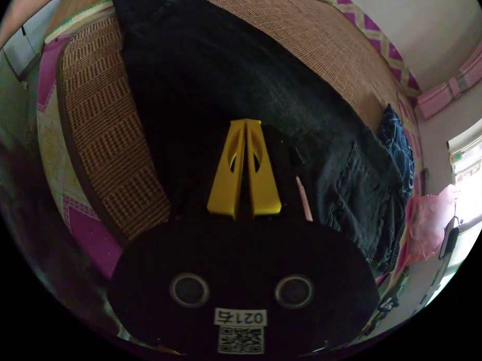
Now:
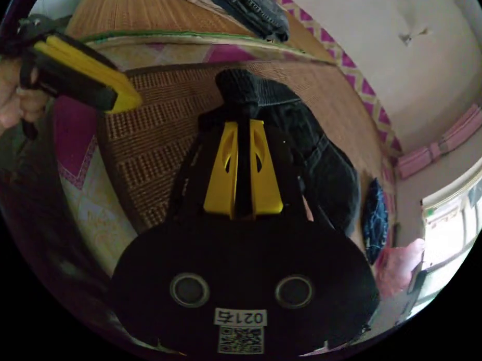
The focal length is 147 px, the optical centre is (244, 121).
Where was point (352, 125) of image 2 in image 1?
[350, 50]
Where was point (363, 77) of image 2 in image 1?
[363, 13]
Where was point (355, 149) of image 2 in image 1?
[357, 71]
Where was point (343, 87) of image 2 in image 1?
[338, 19]
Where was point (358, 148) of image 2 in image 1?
[361, 71]
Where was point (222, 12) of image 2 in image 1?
out of view
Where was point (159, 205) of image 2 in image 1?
[81, 105]
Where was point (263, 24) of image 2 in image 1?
out of view
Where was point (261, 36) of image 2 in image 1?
out of view
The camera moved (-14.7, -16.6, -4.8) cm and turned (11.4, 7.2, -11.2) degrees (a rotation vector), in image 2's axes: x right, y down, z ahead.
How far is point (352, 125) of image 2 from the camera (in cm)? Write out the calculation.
Match in image 1: (350, 50)
Lens distortion: too large to triangulate
Estimated depth: about 78.6 cm
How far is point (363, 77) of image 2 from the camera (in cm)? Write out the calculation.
Match in image 1: (363, 13)
Lens distortion: too large to triangulate
Estimated depth: about 159.9 cm
